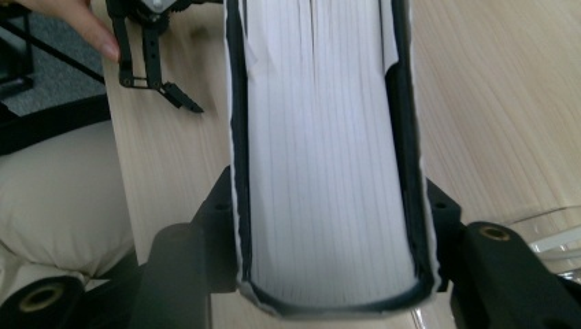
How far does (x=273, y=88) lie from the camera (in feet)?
0.271

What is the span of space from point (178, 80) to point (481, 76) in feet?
0.998

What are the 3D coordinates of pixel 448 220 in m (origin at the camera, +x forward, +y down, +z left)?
(0.074, 0.014, -0.039)

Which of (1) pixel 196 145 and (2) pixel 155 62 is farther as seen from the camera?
(1) pixel 196 145

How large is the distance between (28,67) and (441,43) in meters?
1.391

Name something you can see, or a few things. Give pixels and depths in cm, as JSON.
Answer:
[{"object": "book", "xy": [322, 150], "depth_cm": 7.9}]

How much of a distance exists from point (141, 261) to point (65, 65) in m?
1.188

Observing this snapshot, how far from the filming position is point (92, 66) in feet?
3.584

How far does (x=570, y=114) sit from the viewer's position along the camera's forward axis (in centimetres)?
27.8

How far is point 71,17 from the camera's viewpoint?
22.8 centimetres

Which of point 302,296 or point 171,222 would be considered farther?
point 171,222

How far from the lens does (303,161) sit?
3.10 inches

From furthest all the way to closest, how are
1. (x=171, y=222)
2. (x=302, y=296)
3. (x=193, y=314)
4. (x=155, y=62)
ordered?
(x=171, y=222) > (x=155, y=62) > (x=302, y=296) > (x=193, y=314)

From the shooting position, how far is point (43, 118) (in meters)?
0.467

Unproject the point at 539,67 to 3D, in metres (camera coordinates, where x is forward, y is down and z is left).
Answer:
(0.290, -0.095, -0.245)

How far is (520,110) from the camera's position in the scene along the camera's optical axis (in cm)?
28.1

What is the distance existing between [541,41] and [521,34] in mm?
20

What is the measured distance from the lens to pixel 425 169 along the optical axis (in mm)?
272
